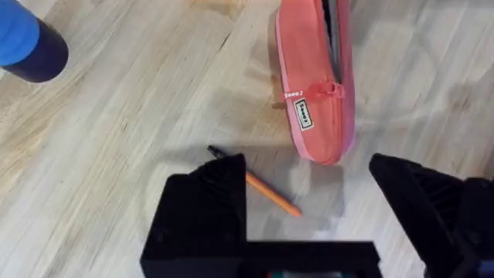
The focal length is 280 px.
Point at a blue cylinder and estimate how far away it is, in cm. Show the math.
Pixel: (33, 45)
Endpoints: (33, 15), (33, 81)
Apparent size = 81 - 15 = 66 px
True size: about 8.2 cm
Distance = focal length * true size / apparent size = 280 * 8.2 / 66 = 34.8 cm
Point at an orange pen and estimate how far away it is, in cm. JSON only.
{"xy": [255, 181], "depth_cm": 35.7}
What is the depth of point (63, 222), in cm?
34.9
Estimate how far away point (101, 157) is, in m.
0.361
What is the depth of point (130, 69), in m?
0.378
